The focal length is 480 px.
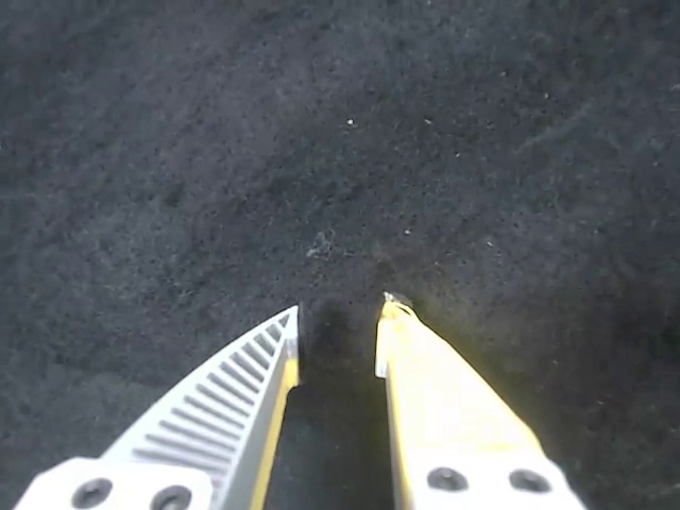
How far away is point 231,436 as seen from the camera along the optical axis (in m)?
0.08

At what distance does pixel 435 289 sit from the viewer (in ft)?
0.41

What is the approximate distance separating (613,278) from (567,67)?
0.06 metres

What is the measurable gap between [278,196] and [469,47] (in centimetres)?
6.2

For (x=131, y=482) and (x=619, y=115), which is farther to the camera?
(x=619, y=115)

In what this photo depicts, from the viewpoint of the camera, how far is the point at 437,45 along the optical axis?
12.5cm

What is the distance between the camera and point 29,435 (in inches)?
5.15

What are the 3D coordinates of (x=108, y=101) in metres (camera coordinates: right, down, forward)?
(-0.059, -0.039, 0.130)

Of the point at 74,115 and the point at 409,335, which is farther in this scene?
the point at 74,115

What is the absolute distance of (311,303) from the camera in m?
0.13

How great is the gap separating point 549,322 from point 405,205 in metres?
0.05

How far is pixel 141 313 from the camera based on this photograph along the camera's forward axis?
12.9 centimetres

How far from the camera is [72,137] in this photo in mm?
131

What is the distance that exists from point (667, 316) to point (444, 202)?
6.4 centimetres

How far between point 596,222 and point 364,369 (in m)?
0.07

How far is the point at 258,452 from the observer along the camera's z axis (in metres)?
0.09

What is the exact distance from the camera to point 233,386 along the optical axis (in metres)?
0.10

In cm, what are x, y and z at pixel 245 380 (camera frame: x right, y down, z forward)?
(-1.7, 2.7, 9.8)

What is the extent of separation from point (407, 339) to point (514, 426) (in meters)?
0.03

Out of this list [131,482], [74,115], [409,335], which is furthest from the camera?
[74,115]

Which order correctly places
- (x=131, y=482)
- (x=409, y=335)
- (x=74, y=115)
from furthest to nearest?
(x=74, y=115), (x=409, y=335), (x=131, y=482)

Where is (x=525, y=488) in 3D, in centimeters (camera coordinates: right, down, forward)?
(2.9, 3.6, 7.2)

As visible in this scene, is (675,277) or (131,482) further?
(675,277)
